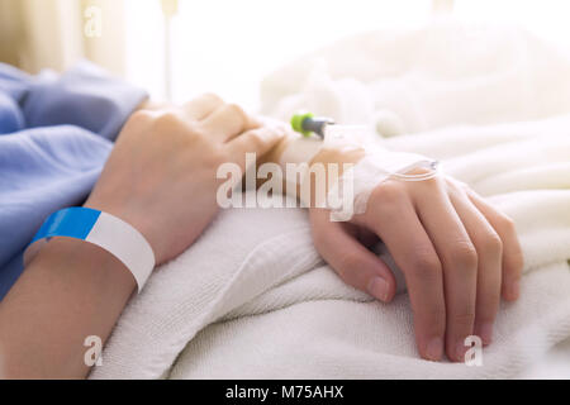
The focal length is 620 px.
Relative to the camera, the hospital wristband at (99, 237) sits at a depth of 13.3 inches.
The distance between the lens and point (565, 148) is 16.2 inches.
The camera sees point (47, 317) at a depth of 12.4 inches.
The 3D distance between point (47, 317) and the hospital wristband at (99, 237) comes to 1.9 inches.
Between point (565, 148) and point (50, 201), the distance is 13.1 inches.
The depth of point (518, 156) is 16.1 inches.
